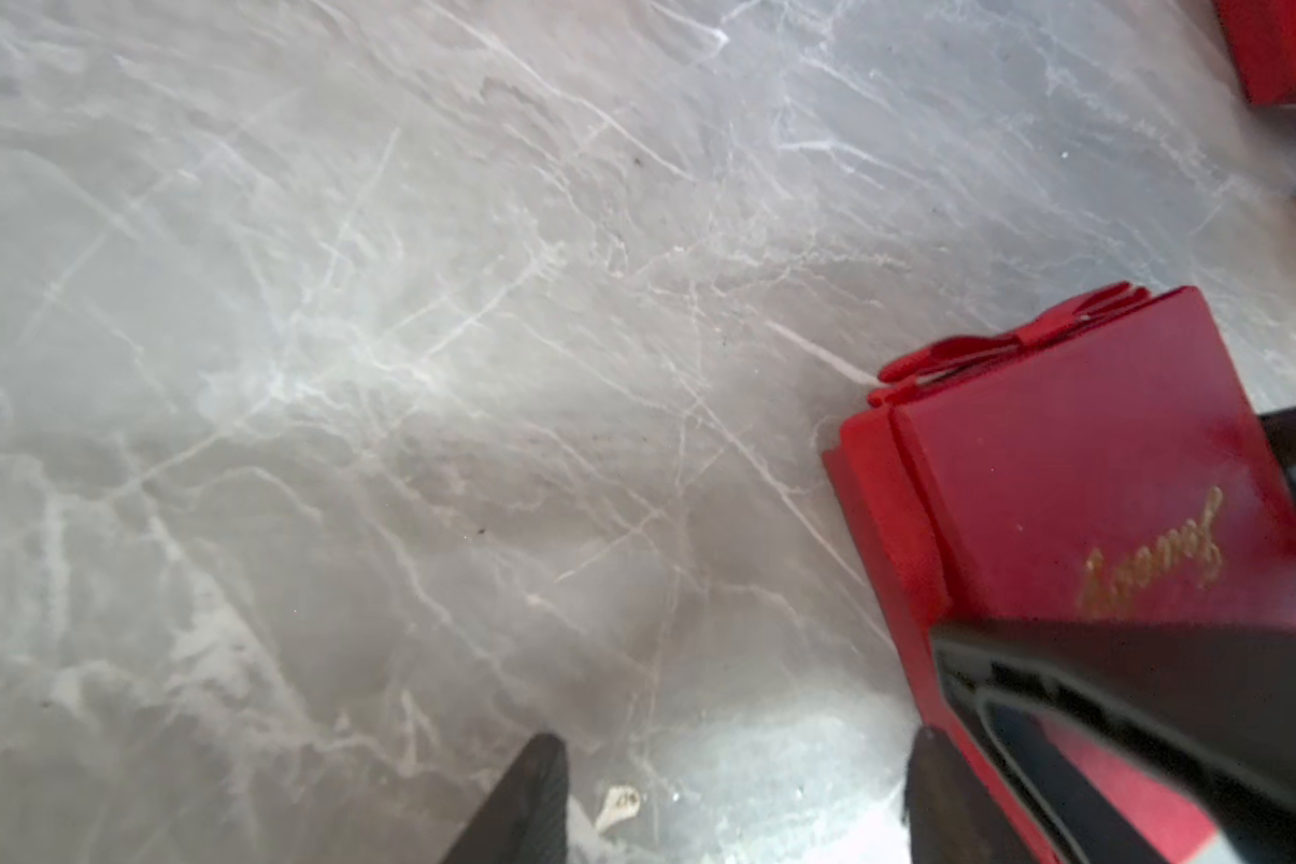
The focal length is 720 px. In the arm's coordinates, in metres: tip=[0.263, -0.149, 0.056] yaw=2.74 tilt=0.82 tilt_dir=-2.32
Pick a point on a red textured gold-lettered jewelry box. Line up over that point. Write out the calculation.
Red textured gold-lettered jewelry box: pixel (1055, 476)
Where the gripper would land: (664, 717)
Error right in the picture ≈ 0.061 m
Error up in the picture ≈ 0.039 m
Picture right, in the arm's axes = (cos(yaw), sin(yaw)) = (cos(2.74), sin(2.74)) = (-0.920, 0.391)
Picture up, in the arm's axes = (-sin(yaw), cos(yaw)) = (-0.391, -0.920)
Move = error right × picture right + error up × picture up = 0.061 × (-0.920, 0.391) + 0.039 × (-0.391, -0.920) = (-0.071, -0.012) m
New position = tip + move = (0.263, -0.149) + (-0.071, -0.012) = (0.192, -0.161) m
Distance to move = √((-0.071)² + (-0.012)²) = 0.072 m
Lined up already (within 0.02 m)? 0.072 ≥ 0.02, so no
